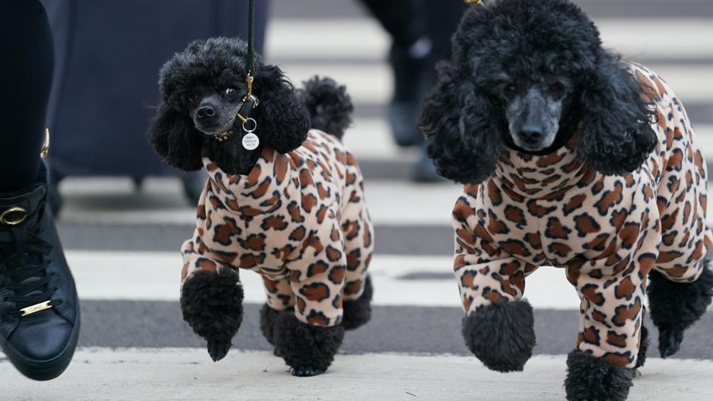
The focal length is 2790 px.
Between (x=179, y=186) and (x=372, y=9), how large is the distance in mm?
1057

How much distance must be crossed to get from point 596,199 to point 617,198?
0.05m

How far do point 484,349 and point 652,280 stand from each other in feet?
3.63

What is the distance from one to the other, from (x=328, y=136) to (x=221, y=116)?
1019 mm

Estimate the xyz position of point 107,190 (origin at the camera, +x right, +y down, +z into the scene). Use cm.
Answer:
(-99, -4, 1108)

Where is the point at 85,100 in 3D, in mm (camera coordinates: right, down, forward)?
(-942, -349, 9718)

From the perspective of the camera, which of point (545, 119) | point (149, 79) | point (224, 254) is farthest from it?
point (149, 79)

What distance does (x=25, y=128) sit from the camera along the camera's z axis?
580cm

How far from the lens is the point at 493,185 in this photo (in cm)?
562

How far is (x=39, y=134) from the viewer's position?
19.4 ft

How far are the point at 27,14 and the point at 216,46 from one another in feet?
1.64

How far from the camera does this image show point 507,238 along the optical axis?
5633mm

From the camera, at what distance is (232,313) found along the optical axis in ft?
20.2

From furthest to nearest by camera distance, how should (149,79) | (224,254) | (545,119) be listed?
(149,79) → (224,254) → (545,119)

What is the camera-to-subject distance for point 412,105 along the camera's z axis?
1158 cm

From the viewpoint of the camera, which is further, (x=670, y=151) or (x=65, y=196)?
(x=65, y=196)

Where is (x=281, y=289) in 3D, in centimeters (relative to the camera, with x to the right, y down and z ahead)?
(-18, 21, 667)

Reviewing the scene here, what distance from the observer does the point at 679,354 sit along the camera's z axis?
682 cm

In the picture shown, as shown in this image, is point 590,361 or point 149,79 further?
point 149,79

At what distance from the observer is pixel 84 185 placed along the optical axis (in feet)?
37.0

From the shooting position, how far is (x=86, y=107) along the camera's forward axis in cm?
974

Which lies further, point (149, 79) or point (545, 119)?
point (149, 79)

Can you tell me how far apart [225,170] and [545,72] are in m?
1.00
